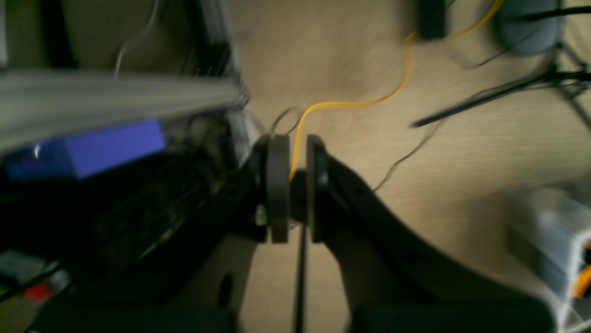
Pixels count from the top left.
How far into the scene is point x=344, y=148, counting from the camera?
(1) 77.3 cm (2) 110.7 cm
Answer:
1
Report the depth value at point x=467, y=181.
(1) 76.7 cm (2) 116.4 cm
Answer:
1
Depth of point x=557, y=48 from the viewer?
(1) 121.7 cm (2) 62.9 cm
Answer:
2
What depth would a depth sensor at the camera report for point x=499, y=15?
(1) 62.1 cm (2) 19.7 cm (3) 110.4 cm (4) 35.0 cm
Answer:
1
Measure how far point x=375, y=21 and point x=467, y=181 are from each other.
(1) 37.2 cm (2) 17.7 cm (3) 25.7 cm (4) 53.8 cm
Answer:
4
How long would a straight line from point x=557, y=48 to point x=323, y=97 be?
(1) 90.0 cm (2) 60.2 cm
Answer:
2
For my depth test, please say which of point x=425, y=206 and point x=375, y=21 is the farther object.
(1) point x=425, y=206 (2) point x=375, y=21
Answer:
1
